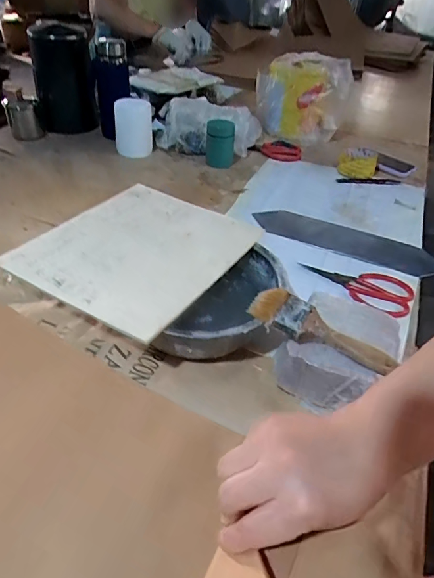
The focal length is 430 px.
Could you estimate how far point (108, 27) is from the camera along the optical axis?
1672 mm

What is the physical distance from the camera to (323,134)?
1177 mm

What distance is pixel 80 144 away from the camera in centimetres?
105.6

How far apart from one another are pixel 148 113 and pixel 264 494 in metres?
0.901

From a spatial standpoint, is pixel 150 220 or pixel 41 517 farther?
pixel 150 220

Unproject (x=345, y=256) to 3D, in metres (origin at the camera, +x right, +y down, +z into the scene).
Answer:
(0.219, -0.055, 0.727)

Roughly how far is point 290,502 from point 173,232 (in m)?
0.429

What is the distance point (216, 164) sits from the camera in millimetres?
1014

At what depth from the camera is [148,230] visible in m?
0.605

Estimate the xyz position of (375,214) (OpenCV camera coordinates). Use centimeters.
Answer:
(31.9, -15.0, 85.9)

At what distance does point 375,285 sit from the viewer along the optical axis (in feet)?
2.173

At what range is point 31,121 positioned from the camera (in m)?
1.025

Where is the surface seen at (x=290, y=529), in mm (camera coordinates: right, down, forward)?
(42, 137, 242)

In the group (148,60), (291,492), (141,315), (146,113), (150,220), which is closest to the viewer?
(291,492)

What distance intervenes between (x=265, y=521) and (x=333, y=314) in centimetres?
32.5

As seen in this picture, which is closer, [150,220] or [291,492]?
[291,492]

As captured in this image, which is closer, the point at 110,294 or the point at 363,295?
the point at 110,294

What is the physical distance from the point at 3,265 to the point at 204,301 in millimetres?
245

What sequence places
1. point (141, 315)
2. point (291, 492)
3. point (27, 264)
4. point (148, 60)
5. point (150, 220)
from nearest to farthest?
point (291, 492) < point (141, 315) < point (27, 264) < point (150, 220) < point (148, 60)

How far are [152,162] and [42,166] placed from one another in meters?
0.243

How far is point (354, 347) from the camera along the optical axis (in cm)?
45.1

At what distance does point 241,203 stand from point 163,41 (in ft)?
3.570

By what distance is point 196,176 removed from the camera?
95.4 centimetres
